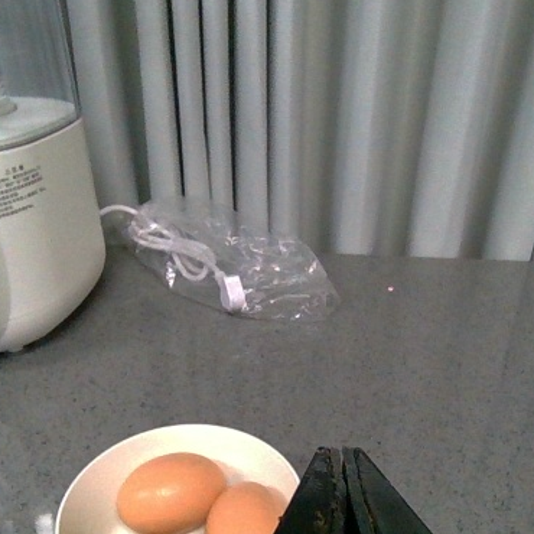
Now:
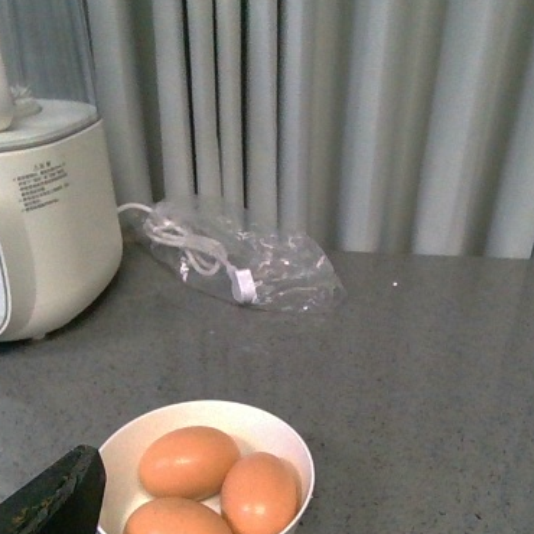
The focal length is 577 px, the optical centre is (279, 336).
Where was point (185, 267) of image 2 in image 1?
[171, 273]
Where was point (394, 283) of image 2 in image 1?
[390, 288]
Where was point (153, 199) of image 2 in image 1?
[139, 200]
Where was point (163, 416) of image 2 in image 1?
[144, 442]
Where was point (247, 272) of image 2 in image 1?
[236, 278]
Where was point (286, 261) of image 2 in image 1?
[277, 267]
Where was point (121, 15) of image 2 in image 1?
[102, 7]
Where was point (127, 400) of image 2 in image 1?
[108, 419]
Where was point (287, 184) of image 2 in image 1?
[278, 184]
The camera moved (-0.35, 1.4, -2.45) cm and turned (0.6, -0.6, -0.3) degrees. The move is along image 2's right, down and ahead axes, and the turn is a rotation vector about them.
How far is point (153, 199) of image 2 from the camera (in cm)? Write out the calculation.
Same point in image 1: (139, 200)
Lens distortion: small
Without the rotation = (139, 200) rotated by (-0.6, 0.6, 0.3) degrees = (146, 206)
Disparity in x = 146 - 153 = -7 px, too small to triangulate
Depth ≈ 70.9 cm
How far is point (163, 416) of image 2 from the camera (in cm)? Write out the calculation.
Same point in image 1: (144, 442)
Lens distortion: small
Without the rotation = (144, 442) rotated by (-0.6, 0.6, 0.3) degrees = (150, 447)
Disparity in y = 447 - 416 = 31 px
Pixels from centre = 447 - 336 = 111 px
Depth = (focal length × move down - pixels from centre × move ahead) / disparity = (577 × 1.4 - 111 × (-2.45)) / 31 = (807.8 - (-271.95)) / 31 = 1079.75 / 31 = 34.8 cm
